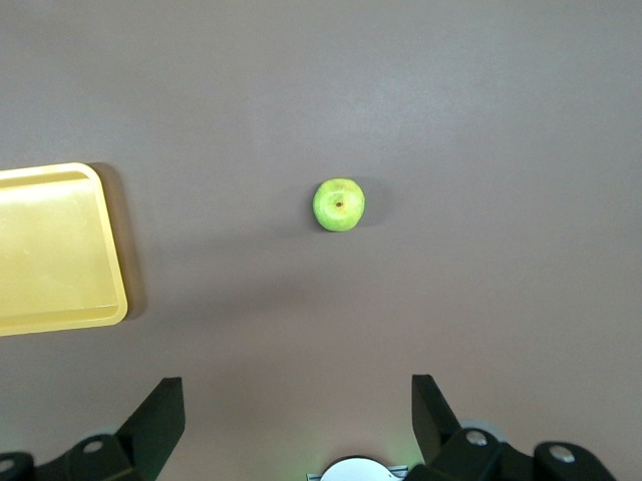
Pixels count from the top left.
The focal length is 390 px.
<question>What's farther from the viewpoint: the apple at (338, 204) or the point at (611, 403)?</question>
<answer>The point at (611, 403).</answer>
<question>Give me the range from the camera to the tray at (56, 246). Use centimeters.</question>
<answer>63.2 cm.</answer>
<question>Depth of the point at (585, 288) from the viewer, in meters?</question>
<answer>0.627 m.</answer>
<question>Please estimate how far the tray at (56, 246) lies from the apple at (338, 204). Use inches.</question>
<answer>18.5 in.</answer>
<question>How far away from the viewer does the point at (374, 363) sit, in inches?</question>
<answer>26.2 in.</answer>
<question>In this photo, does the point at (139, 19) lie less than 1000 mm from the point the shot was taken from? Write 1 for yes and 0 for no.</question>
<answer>1</answer>
